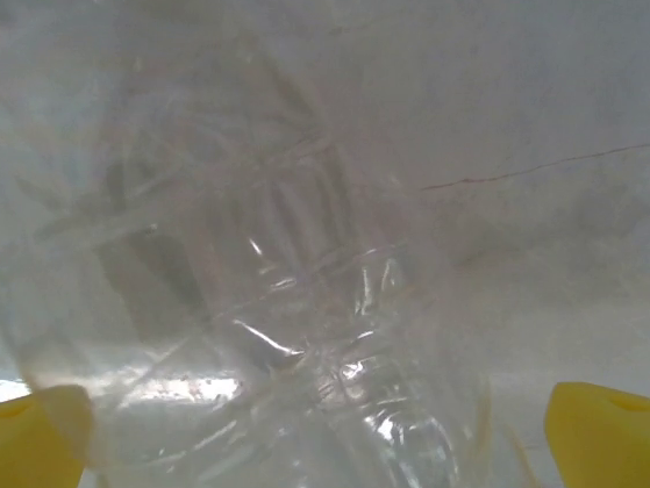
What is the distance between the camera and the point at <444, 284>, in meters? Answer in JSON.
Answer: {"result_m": 0.110}
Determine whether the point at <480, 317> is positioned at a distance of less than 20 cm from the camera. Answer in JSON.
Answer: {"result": true}
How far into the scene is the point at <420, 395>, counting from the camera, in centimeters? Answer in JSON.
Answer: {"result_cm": 11.8}
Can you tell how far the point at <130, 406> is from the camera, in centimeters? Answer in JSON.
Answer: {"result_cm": 11.3}
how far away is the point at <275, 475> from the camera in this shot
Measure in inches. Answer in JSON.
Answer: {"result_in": 4.8}
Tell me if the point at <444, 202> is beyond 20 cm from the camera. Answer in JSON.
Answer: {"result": false}
